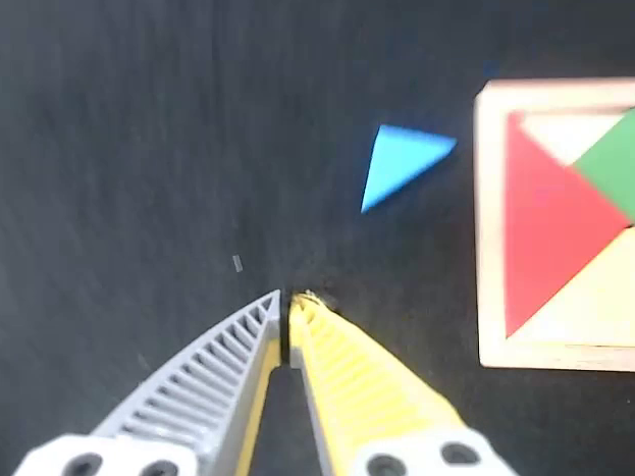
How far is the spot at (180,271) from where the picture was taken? 22.9 cm
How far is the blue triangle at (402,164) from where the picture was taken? 20.7 cm
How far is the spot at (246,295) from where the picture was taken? 22.3 cm
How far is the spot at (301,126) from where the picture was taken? 22.5 cm
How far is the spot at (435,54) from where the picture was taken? 21.7 cm
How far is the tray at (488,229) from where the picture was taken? 20.0 cm
